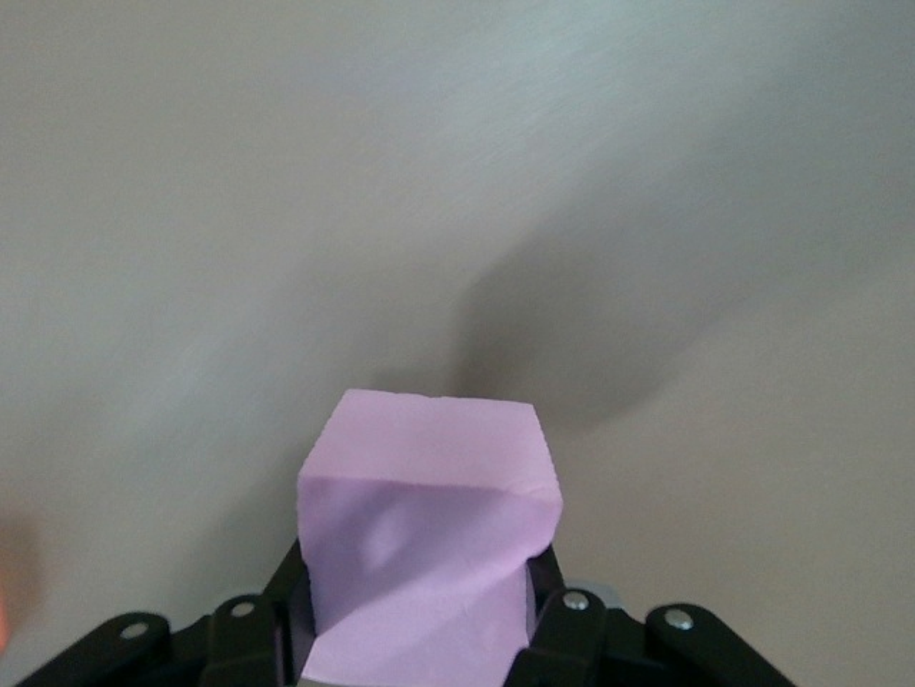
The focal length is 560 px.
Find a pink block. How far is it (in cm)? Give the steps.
Location: (431, 497)
Opposite edges: (300, 538), (552, 538)
Size in pixels = 552 - 300 = 252 px
Physical size: about 6.1 cm
Depth = focal length * physical size / size in pixels = 560 * 6.1 / 252 = 13.6 cm
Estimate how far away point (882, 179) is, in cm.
22.1
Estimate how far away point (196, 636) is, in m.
0.111
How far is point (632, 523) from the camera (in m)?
0.265
